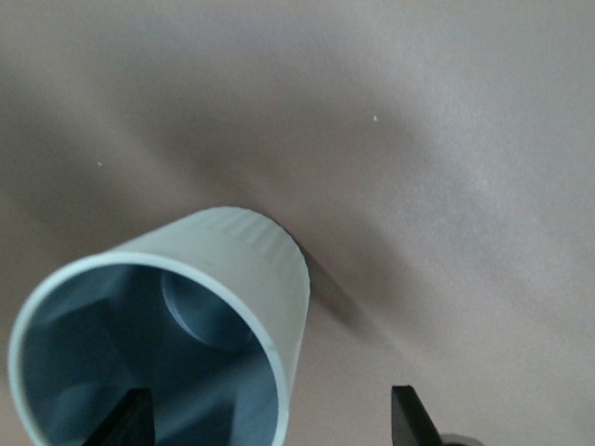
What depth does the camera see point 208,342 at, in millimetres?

Roughly 209 millimetres from the viewpoint.

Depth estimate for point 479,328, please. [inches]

I'd estimate 7.8 inches.

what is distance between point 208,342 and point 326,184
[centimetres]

Roughly 9.6 centimetres in a straight line.

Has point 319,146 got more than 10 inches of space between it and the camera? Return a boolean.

false

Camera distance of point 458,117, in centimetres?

The depth is 18.1 centimetres.

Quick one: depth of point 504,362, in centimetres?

Its depth is about 20.2 centimetres.

